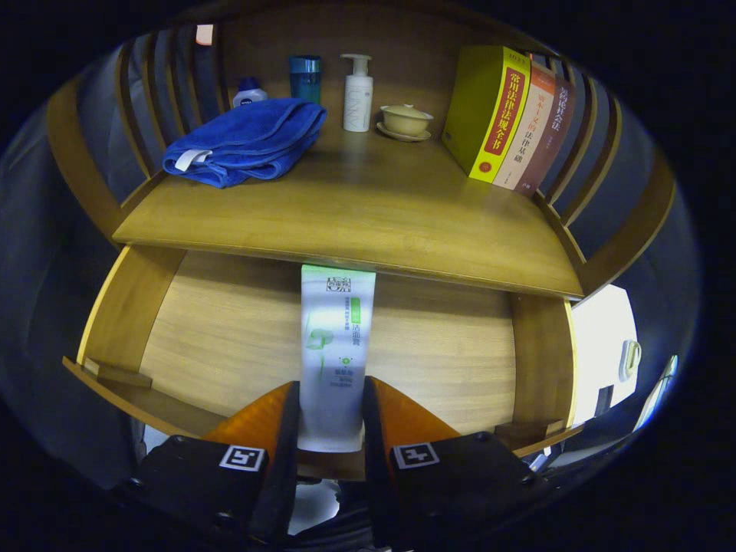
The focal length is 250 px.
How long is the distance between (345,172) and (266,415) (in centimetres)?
31.1

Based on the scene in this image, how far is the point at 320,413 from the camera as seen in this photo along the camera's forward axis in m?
0.116

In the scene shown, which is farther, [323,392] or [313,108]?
[313,108]

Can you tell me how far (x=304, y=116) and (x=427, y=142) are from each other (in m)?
0.273

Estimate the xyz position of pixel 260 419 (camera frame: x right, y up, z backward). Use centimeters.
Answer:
(-4.5, -7.3, -8.6)

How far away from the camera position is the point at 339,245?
21.6cm

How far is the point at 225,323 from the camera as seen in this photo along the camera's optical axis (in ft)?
0.934

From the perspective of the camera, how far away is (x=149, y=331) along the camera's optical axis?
0.805 feet

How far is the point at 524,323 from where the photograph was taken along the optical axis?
0.332 meters

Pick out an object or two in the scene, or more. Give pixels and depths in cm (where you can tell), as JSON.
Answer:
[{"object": "pump bottle", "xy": [358, 93]}, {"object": "cup", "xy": [304, 77]}, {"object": "small jar", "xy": [250, 93]}, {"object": "worktop", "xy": [364, 215], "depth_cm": 24.7}, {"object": "folded towel", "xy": [245, 142], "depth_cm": 22.5}, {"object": "saucer", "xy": [404, 137], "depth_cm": 38.9}]

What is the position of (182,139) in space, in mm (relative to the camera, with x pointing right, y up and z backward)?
(-240, 221, -221)

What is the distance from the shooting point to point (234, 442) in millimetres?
64

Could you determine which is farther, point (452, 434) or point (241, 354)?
point (241, 354)

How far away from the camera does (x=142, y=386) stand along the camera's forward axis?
0.632 feet

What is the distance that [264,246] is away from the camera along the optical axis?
20.5 cm

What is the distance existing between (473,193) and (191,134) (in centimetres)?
40.5

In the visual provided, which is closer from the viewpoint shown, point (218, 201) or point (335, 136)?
point (218, 201)

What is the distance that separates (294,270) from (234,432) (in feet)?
0.967
